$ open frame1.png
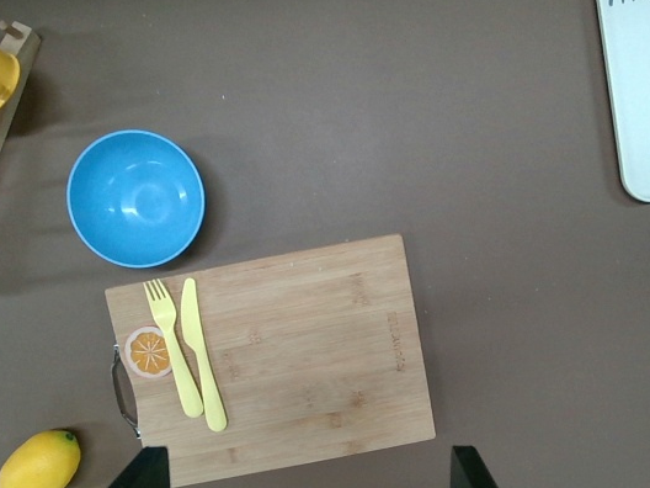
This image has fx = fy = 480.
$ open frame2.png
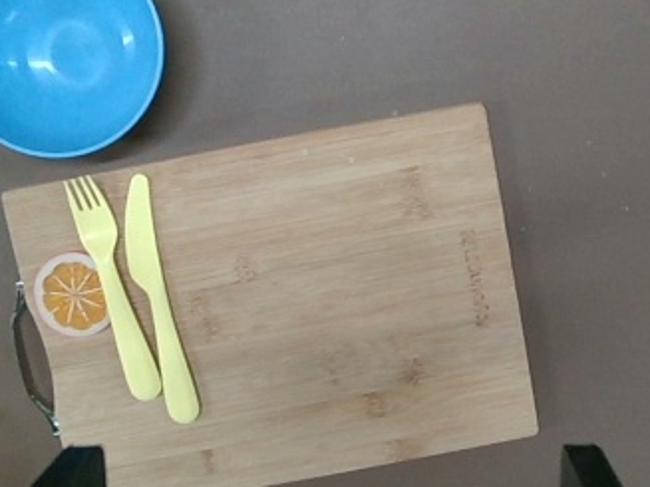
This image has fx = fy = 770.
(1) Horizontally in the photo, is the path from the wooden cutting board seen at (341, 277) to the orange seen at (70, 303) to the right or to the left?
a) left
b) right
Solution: a
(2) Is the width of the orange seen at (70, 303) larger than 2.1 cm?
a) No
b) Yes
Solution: b
